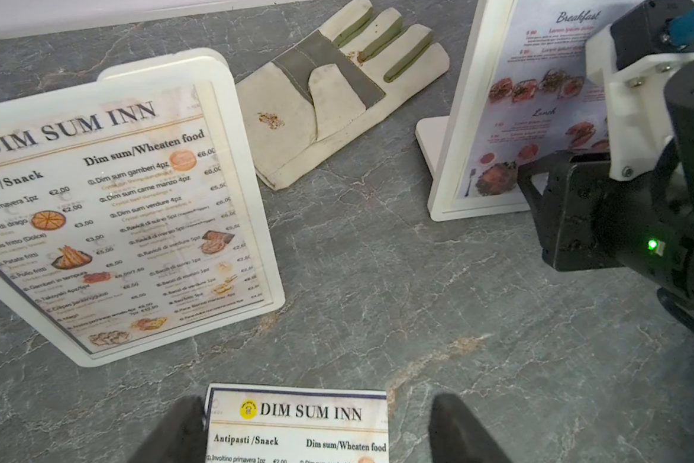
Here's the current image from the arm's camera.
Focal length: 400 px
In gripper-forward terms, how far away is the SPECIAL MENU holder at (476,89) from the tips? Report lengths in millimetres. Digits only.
216
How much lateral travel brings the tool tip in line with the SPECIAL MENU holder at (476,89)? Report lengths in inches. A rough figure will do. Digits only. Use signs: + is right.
+5
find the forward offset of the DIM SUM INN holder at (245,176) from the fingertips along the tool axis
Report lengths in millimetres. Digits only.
150
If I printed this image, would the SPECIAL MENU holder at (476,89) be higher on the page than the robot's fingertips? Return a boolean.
true
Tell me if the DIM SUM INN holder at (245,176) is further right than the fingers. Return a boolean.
false
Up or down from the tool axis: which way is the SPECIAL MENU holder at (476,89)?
up
